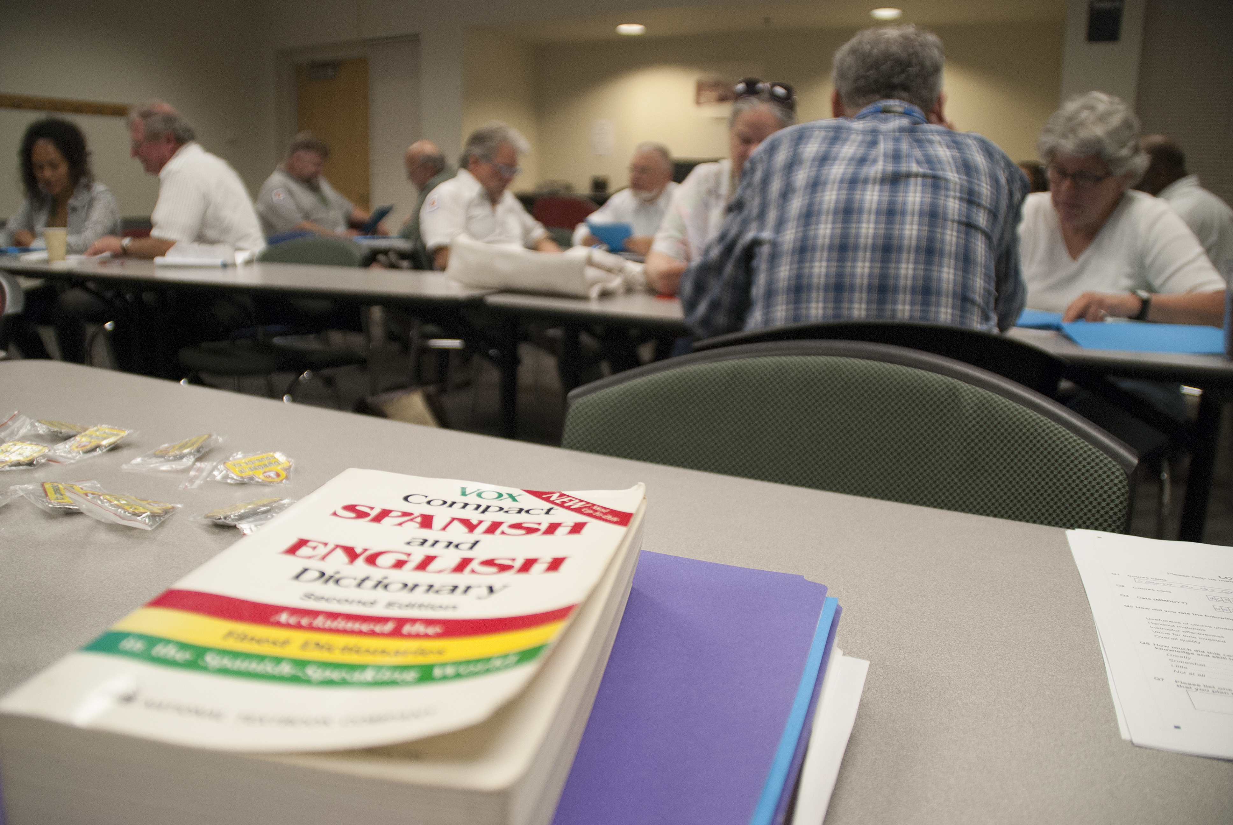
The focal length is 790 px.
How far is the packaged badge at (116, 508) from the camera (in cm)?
56.3
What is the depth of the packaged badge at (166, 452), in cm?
70.1
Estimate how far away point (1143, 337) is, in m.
1.81
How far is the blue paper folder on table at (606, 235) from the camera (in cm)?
313.3
